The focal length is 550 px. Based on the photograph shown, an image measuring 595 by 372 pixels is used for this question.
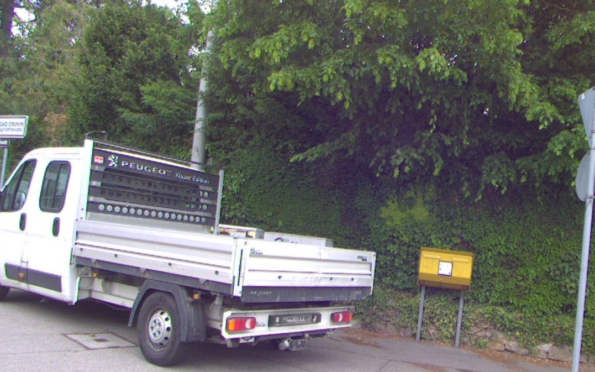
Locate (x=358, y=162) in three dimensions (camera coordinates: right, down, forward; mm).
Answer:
(998, -363, 8892)

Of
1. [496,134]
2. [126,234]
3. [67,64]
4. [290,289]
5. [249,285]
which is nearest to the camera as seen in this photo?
[249,285]

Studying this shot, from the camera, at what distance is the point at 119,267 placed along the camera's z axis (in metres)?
6.25

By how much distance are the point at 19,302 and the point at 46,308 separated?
2.04 ft

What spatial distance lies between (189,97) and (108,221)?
4.35 metres

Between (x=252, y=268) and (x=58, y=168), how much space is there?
3584mm

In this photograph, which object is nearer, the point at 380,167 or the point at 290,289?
the point at 290,289

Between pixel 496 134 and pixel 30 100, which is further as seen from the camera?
pixel 30 100

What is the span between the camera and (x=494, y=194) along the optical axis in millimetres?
8669

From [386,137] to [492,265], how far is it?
105 inches

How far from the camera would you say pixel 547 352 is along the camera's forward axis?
8254 millimetres

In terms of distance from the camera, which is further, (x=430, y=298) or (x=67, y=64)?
(x=67, y=64)

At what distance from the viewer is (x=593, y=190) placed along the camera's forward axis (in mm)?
5825

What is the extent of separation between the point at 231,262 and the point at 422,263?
425cm

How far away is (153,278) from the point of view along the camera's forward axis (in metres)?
5.77

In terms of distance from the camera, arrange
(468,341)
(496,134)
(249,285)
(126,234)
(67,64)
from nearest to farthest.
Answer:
(249,285) < (126,234) < (496,134) < (468,341) < (67,64)

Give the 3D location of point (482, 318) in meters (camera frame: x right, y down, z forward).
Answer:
(3.02, 2.08, 8.46)

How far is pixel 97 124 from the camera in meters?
12.1

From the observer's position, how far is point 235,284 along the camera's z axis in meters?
4.89

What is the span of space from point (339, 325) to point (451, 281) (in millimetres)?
2758

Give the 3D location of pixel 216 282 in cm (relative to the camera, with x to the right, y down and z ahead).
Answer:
(-73, 87, 517)

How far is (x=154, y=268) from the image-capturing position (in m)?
5.70

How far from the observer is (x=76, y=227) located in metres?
6.81
